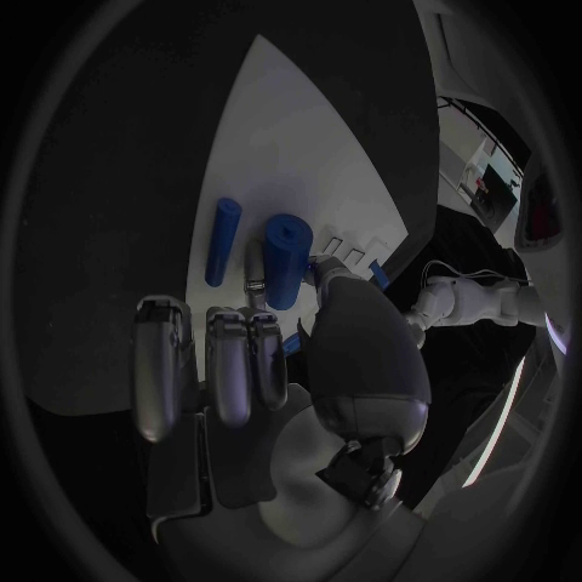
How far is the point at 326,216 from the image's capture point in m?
0.138

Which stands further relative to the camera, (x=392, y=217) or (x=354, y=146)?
(x=392, y=217)

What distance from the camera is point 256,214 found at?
0.105 meters

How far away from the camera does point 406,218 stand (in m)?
0.234

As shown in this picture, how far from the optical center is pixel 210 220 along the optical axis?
0.091 meters

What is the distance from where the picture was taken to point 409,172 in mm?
144

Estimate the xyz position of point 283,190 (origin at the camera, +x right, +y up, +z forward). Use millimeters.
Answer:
(-2, 54, 101)

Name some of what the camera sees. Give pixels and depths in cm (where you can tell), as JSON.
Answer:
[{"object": "short blue cylinder", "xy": [286, 257]}, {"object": "thinner blue peg", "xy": [222, 240], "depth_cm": 8.8}]

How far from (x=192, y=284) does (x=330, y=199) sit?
0.128 metres

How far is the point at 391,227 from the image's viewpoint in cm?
22.0

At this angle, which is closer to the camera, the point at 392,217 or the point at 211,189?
the point at 211,189

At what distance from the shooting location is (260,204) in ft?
0.330

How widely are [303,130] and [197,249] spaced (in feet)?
0.301

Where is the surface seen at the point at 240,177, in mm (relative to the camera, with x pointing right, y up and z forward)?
(-26, 52, 82)

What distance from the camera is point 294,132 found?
76mm

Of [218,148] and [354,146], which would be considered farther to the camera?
[354,146]

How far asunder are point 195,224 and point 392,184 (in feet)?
0.651

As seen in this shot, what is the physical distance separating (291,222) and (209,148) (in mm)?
64
